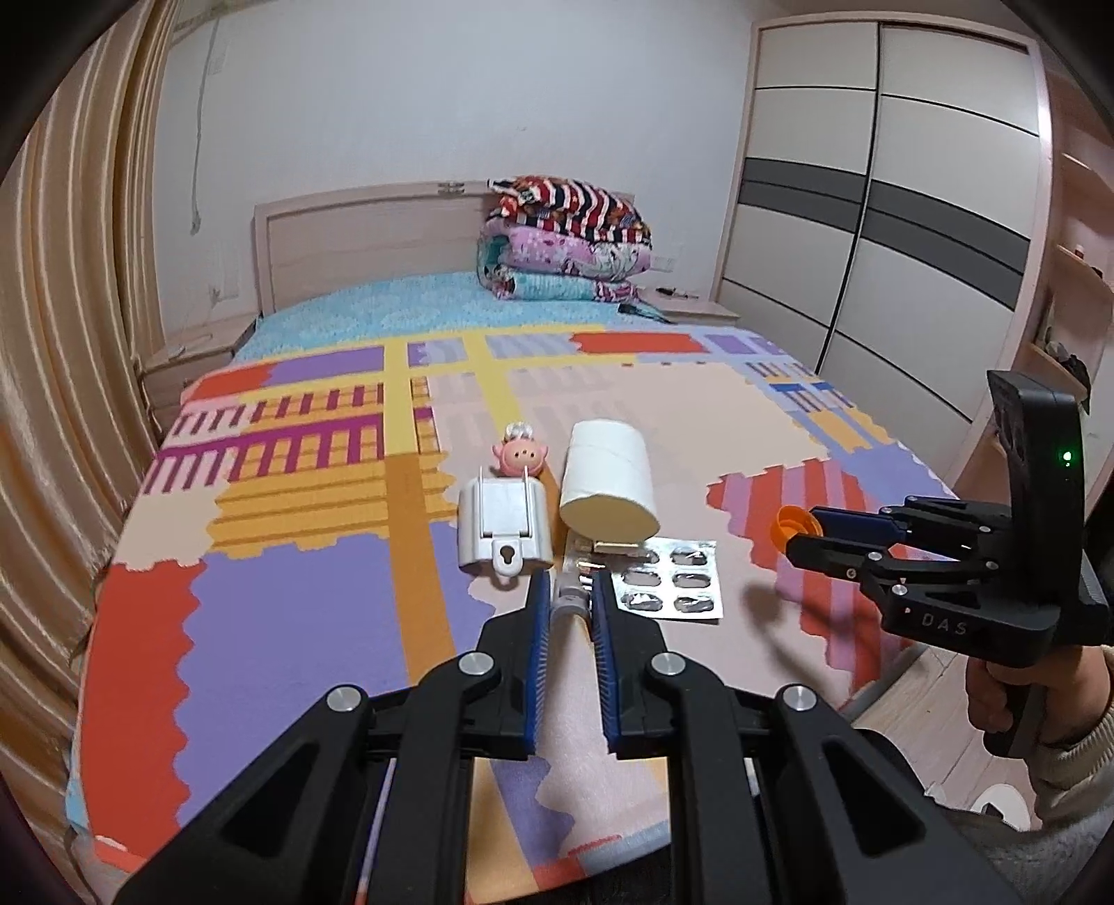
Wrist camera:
So which is further, the wardrobe located at (888,224) or the pink doll keychain located at (520,454)?

the wardrobe

So which is further, the wooden headboard located at (322,243) or the white holder located at (500,514)?

the wooden headboard

Would you mind estimating how wide the white holder located at (500,514) is (cm)?

approx. 5.1 centimeters

